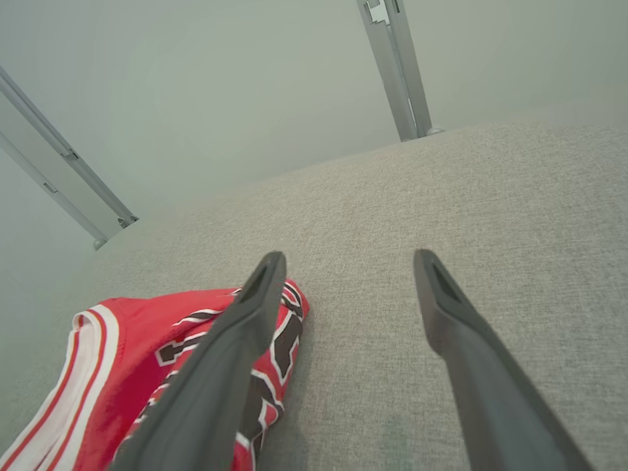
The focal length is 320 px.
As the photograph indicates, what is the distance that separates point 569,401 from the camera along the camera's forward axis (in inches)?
4.98

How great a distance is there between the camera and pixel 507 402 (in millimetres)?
58

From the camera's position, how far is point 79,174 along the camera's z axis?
98.7 cm

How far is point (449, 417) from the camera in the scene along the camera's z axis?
139 millimetres

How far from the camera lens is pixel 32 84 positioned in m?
0.787

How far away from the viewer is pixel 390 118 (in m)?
0.643

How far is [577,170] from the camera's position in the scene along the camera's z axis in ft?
0.699

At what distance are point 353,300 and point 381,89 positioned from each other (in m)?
0.520

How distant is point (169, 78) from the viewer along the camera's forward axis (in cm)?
69.7

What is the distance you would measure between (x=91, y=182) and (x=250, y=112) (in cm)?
62.3

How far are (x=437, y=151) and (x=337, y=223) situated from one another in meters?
0.131

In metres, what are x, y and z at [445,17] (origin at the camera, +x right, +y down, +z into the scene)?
(0.216, -0.358, 0.505)

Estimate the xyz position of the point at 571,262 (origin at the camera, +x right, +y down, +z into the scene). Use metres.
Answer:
(0.144, 0.015, 0.167)

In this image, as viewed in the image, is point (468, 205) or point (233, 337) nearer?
point (233, 337)

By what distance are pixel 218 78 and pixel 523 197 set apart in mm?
642

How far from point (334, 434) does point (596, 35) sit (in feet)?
2.154

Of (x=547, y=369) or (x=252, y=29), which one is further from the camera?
(x=252, y=29)

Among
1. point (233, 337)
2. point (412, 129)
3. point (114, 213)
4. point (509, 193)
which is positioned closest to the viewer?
point (233, 337)

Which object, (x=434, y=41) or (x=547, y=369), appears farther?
(x=434, y=41)

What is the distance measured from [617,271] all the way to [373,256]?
0.468 ft

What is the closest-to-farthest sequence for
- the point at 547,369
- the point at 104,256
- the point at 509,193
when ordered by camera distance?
the point at 547,369, the point at 509,193, the point at 104,256

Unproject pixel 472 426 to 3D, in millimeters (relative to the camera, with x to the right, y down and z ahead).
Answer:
(33, 40, 64)

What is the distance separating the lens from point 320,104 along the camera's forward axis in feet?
2.157
